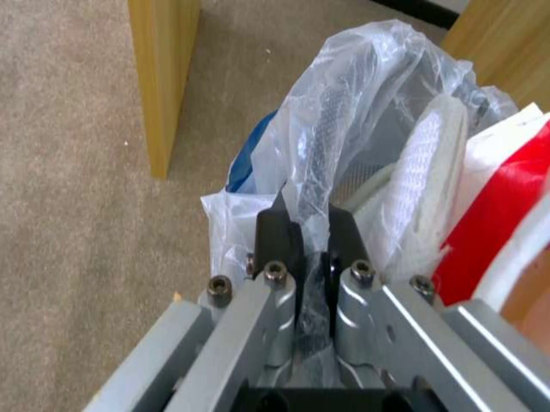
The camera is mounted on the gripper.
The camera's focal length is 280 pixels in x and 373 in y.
depth to the bin located at [343, 114] - 131mm
the bin located at [343, 114] distance from the spot at [153, 173] - 424mm
the spot at [158, 143] z-depth - 428mm
farther from lens, the spot at [260, 306] or the spot at [247, 105] - The spot at [247, 105]
the spot at [212, 383] distance from viewpoint - 61mm
more distant of the spot at [153, 173] / the spot at [243, 113] - The spot at [243, 113]
